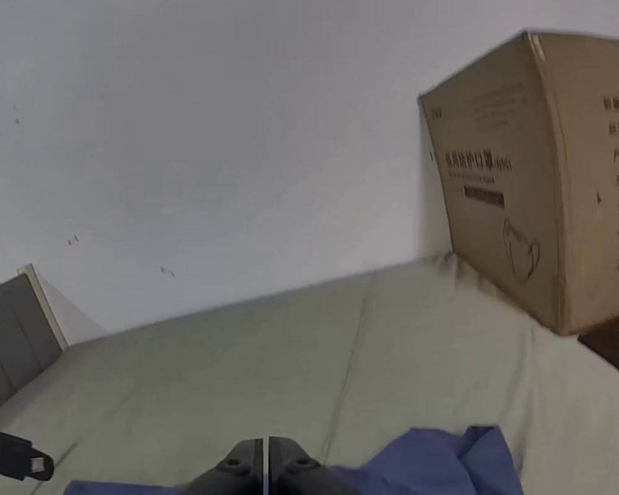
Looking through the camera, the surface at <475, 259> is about 908 mm away.
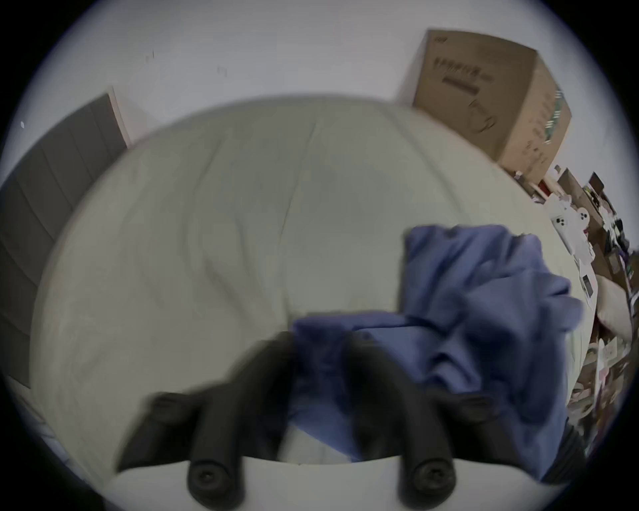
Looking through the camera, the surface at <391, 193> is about 217 mm away.
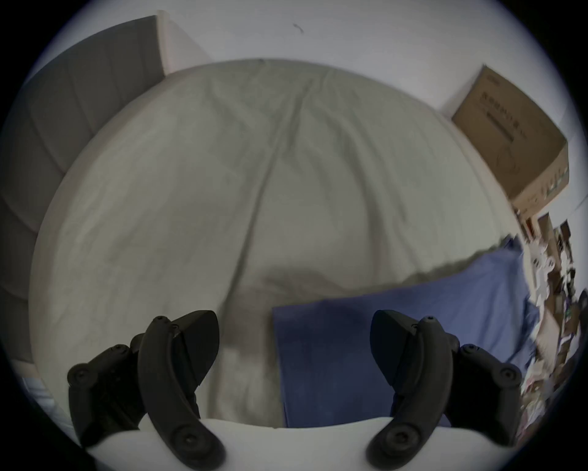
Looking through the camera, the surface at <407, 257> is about 132 mm away.
